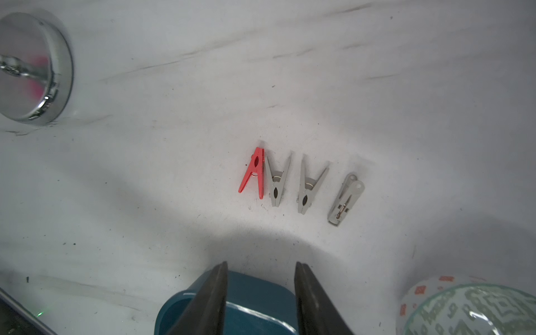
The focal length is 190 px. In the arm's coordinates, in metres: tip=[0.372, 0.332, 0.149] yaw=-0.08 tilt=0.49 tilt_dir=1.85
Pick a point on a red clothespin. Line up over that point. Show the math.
Red clothespin: pixel (255, 169)
Spot straight below the gripper: (283, 212)
Gap right in the picture ≈ -0.031 m
Gap up in the picture ≈ 0.049 m
Picture right, in the arm's axes = (cos(yaw), sin(yaw)) = (cos(-0.08), sin(-0.08)) = (0.997, -0.080)
Picture up, in the arm's axes = (-sin(yaw), cos(yaw)) = (0.080, 0.997)
Move = gap right × picture right + gap up × picture up = -0.031 × (0.997, -0.080) + 0.049 × (0.080, 0.997) = (-0.027, 0.051) m
New position = tip + move = (0.372, 0.332) + (-0.027, 0.051) = (0.345, 0.383) m
Distance to move = √((-0.027)² + 0.051²) = 0.058 m
Lined up before moving (within 0.02 m)? 0.058 ≥ 0.02, so no
